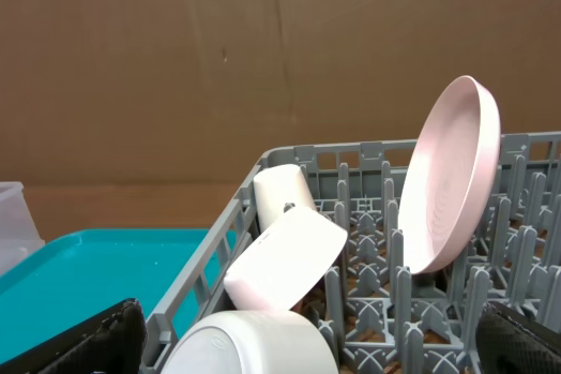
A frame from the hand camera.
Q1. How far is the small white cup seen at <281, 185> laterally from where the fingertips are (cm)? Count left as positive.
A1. 3.3

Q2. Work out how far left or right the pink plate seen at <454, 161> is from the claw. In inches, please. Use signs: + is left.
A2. -5.6

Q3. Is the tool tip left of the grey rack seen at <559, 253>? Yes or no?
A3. Yes

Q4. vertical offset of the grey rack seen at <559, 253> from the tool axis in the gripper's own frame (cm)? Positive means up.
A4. -12.5

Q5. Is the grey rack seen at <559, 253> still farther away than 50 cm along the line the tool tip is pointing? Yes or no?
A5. No

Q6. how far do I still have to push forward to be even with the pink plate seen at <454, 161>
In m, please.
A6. 0.253

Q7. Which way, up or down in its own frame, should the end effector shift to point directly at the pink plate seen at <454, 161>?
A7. down

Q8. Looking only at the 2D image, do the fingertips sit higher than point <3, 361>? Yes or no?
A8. Yes

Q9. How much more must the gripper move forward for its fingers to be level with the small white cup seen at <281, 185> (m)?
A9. 0.278

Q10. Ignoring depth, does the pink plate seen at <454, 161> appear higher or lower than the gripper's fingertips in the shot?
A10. Higher

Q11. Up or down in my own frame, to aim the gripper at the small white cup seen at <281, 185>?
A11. down

